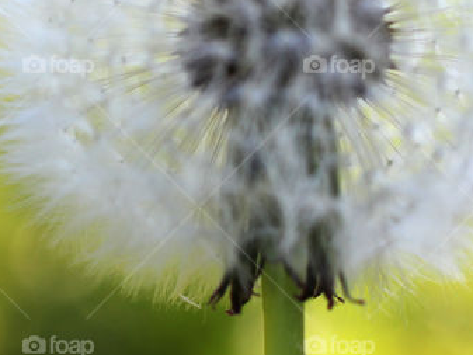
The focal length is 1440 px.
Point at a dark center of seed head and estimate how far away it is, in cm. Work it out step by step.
Pixel: (287, 38)
Endpoints: (180, 44), (390, 38)
Span in the image = √((390 − 180)² + (44 − 38)²) = 210 px
Actual span ≈ 1.5 cm
Distance = focal length × actual span ÷ span in the image = 1440 × 1.5 ÷ 210 = 10.3 cm
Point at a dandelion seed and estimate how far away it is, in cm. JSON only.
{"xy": [281, 44], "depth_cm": 10.3}
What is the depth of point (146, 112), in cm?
10.7
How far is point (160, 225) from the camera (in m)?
0.109
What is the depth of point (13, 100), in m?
0.116
